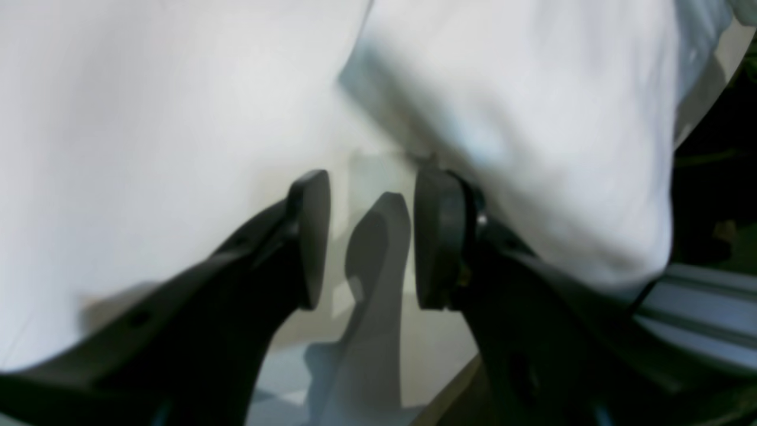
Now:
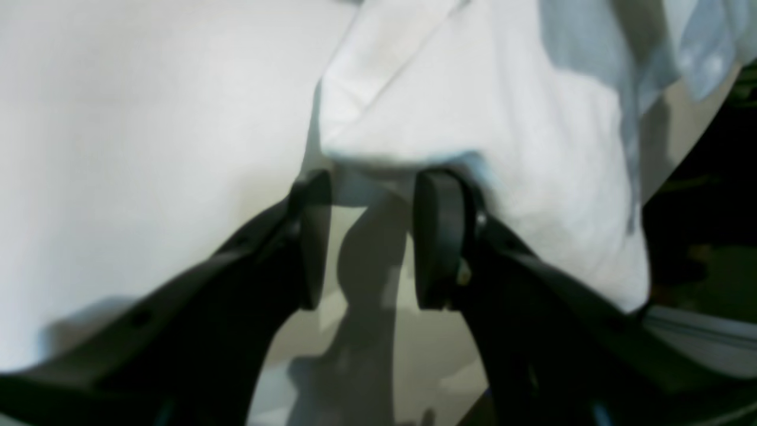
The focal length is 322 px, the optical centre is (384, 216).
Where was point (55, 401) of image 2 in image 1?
on the gripper
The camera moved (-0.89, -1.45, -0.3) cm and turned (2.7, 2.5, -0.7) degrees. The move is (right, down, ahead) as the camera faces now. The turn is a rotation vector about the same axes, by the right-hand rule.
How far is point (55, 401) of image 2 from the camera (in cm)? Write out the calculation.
Match in image 1: it moves with the camera, so can't triangulate
Depth ≈ 4.0 cm
